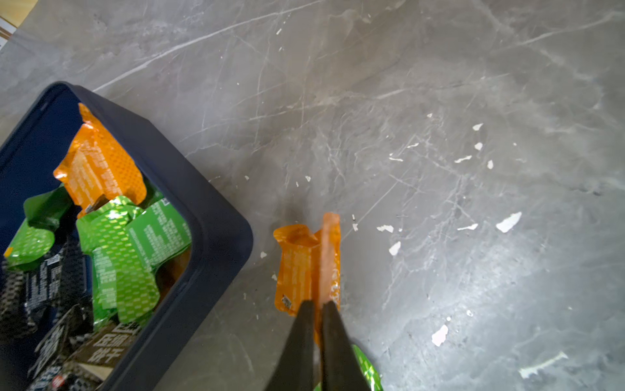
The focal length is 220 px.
- Pick the farther one: point (181, 135) or point (434, 75).
[A] point (181, 135)
[B] point (434, 75)
- [A] point (181, 135)
- What's the z-distance of point (255, 115) from the camera?
[A] 11.6 cm
[B] 19.0 cm
- [B] 19.0 cm
- Which is at less depth: point (282, 105) or point (389, 259)?
[A] point (389, 259)
[B] point (282, 105)
- [A] point (389, 259)
- Depth estimate for point (270, 172), please.
[A] 55.4 cm
[B] 17.8 cm
[C] 31.4 cm
[D] 97.7 cm
- [B] 17.8 cm
- From the camera, how far is point (396, 295)?
[A] 7.2 cm
[B] 14.5 cm
- [B] 14.5 cm
- dist point (181, 135) to point (434, 75)?
[A] 22.0 cm
[B] 173.1 cm
[C] 87.1 cm
[D] 43.8 cm
- [A] 22.0 cm
- Distance, point (255, 115) to point (396, 295)?
[A] 17.1 cm
[B] 9.2 cm
[C] 58.7 cm
[D] 31.7 cm
- [A] 17.1 cm
